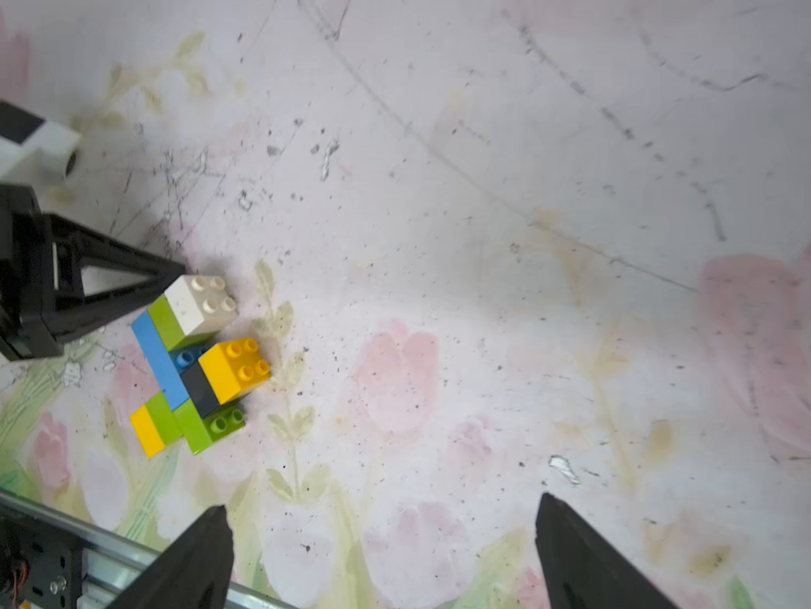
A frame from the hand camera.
Operator: How far ahead along the tool axis is the yellow brick @ [235, 367] from the TCP?
A) 10.4 in
B) 2.6 in
C) 5.2 in
Robot: C
Operator: How far must the end effector move forward until its tips are level with the blue brick @ [160, 359]?
A) 19.5 in
B) 5.7 in
C) 10.5 in
Robot: B
Operator: Straight-line distance, gripper fingertips to the black brick @ [202, 390]?
A) 7.3 in
B) 26.5 in
C) 13.9 in
D) 3.8 in
Robot: A
Operator: How far must the end effector move forward until its tips are level with the white brick @ [200, 300]?
A) 3.3 in
B) 1.8 in
C) 6.1 in
D) 11.3 in
Robot: C
Operator: am I lined up on the yellow brick @ [235, 367] to within 2 in
A) Yes
B) No
Robot: B
Operator: Do you need to move left to be aligned with the blue brick @ [160, 359]?
A) Yes
B) No
Robot: A
Operator: What's the left-right separation from the fingertips to the white brick @ [200, 300]?
A) right: 4.8 in
B) left: 4.8 in
Robot: B
